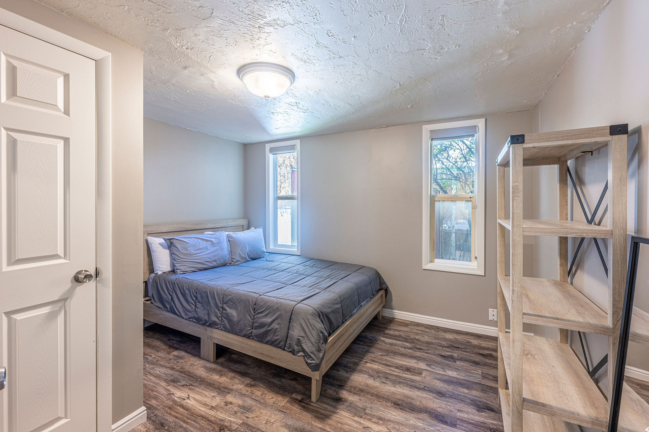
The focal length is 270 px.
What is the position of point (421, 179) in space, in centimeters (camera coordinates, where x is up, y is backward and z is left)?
(43, -322, -114)

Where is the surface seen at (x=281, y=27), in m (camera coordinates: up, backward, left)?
(1.05, -1.49, 0.24)

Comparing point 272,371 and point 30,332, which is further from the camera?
point 272,371

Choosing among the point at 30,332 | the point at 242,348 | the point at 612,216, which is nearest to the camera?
the point at 612,216

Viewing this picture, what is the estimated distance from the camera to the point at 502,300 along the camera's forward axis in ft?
6.35

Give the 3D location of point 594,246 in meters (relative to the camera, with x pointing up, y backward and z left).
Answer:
(-0.15, -1.36, -1.32)

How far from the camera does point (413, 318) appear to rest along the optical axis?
331 cm

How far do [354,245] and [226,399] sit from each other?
87.1 inches

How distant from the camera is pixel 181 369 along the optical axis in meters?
2.33

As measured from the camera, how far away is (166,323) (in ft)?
9.03

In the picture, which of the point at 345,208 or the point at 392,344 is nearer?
the point at 392,344

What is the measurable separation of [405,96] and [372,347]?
7.92ft

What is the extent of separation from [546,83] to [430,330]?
2567 mm

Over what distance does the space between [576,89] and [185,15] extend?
230 centimetres

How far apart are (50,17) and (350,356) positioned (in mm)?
3086

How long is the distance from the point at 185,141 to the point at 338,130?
79.5 inches

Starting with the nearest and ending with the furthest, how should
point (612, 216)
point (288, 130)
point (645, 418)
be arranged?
point (645, 418)
point (612, 216)
point (288, 130)

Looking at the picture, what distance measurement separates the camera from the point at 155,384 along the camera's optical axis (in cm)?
212

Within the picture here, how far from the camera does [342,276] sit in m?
2.96

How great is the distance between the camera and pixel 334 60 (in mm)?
1838

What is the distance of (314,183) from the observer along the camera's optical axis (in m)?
3.89

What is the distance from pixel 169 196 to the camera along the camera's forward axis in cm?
336

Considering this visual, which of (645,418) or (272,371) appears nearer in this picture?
(645,418)
